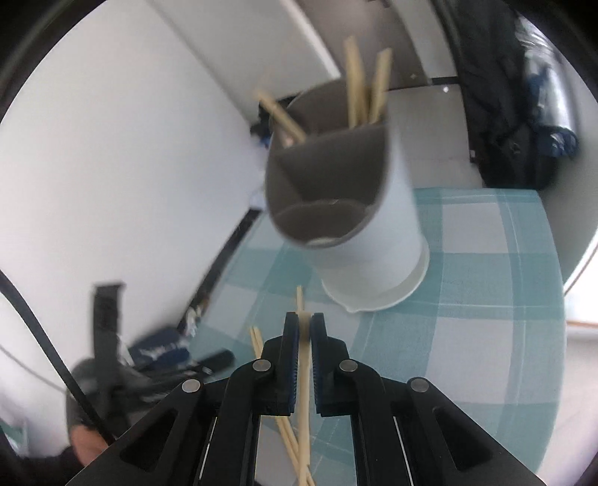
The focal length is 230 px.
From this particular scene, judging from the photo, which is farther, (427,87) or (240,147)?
(427,87)

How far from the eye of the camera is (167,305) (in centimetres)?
94.4

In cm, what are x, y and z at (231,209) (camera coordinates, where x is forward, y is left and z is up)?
(116.3, 39.4, 26.5)

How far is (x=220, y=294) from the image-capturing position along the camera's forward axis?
1.051ft

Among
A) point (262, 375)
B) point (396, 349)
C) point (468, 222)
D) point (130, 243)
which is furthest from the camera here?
point (130, 243)

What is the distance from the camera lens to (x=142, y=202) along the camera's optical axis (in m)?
0.792

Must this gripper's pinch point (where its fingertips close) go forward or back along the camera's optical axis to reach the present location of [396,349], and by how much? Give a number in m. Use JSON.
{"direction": "forward", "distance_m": 0.041}

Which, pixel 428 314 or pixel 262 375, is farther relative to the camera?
pixel 428 314

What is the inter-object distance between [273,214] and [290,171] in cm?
4.0

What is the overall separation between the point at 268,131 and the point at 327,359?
4.183 feet

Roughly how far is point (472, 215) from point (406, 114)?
1504 millimetres

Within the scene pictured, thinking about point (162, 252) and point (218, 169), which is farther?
point (218, 169)

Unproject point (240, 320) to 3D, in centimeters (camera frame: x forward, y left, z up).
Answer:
(27.2, 8.0, -7.6)

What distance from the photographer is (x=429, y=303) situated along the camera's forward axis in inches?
7.03

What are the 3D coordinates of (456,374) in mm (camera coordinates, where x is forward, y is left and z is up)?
(132, -114, -87)

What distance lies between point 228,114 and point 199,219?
1.997ft

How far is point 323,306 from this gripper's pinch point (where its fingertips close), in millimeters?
104

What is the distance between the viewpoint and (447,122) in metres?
0.997

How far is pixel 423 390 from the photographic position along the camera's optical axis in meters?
0.061

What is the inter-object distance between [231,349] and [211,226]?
964 mm

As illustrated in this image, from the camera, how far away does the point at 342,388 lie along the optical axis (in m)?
0.071

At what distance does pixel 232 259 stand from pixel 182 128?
0.933 metres

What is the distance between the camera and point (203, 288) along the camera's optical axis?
1.071m

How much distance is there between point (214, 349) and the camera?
261mm

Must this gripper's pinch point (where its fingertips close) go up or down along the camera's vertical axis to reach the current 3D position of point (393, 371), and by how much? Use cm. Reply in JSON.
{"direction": "down", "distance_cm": 5.3}

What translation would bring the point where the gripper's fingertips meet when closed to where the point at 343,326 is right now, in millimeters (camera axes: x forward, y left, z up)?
(78, -34, -26)

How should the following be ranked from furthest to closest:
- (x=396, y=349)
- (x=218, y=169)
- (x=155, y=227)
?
1. (x=218, y=169)
2. (x=155, y=227)
3. (x=396, y=349)
